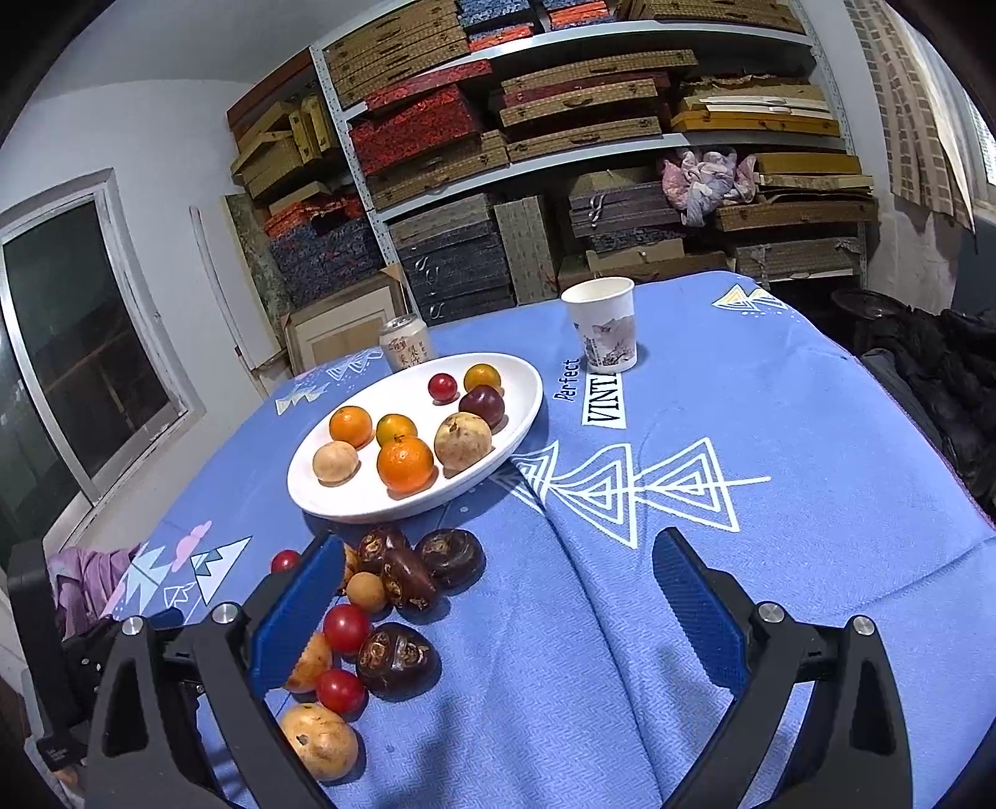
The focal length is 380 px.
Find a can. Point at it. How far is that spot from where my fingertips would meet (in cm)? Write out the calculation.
Where the fingertips would meet: pixel (503, 530), depth ≈ 12.9 cm
Can: pixel (406, 343), depth ≈ 45.1 cm
Forward = object depth - fingertip depth = 45.1 - 12.9 = 32.2 cm
Right of the fingertips ≈ -11.5 cm
Down from the fingertips ≈ -13.6 cm
Total distance = sqrt(forward^2 + right^2 + down^2) = sqrt(32.2^2 + (-11.5)^2 + (-13.6)^2) = 36.8 cm
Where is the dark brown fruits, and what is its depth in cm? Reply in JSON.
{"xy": [436, 567], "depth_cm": 21.0}
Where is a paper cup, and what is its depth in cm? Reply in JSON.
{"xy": [601, 324], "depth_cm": 34.6}
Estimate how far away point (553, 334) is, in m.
0.496
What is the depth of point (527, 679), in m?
0.158
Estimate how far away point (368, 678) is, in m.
0.160
